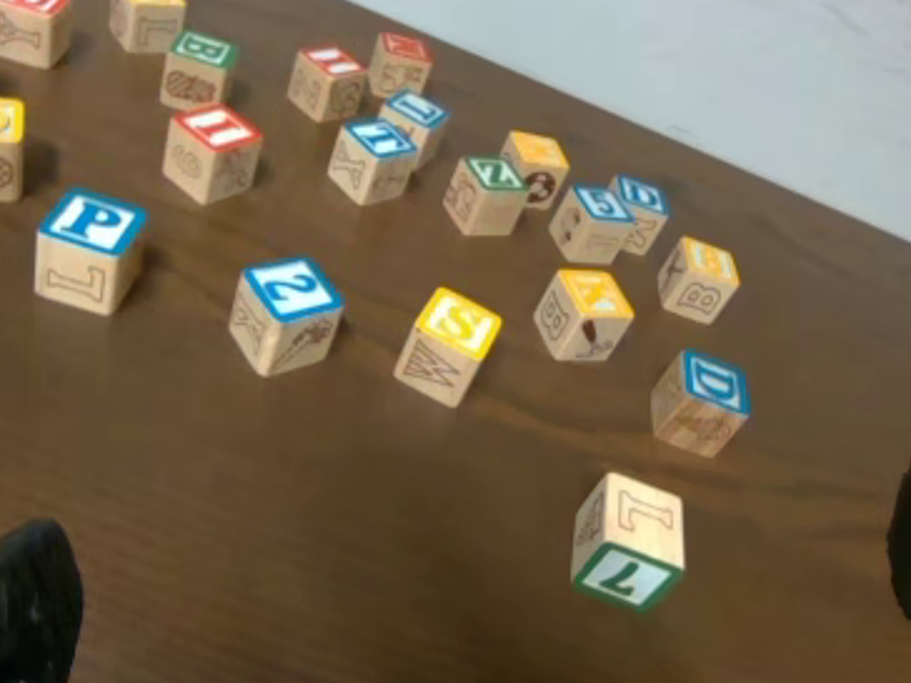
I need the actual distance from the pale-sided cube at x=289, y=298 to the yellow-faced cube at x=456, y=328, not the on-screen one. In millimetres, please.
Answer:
66 millimetres.
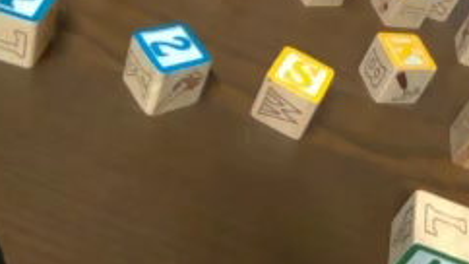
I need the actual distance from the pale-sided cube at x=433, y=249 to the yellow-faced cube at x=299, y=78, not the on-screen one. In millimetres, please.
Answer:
104 millimetres.
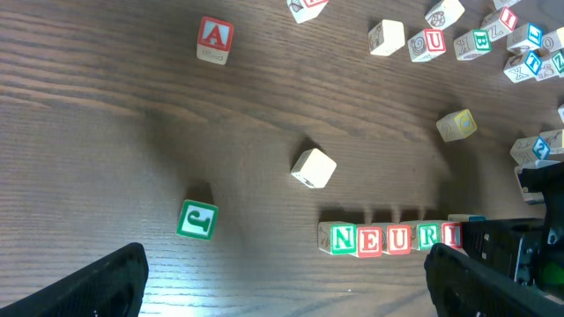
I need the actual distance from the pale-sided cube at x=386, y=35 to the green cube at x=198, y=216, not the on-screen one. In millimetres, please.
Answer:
288 millimetres.
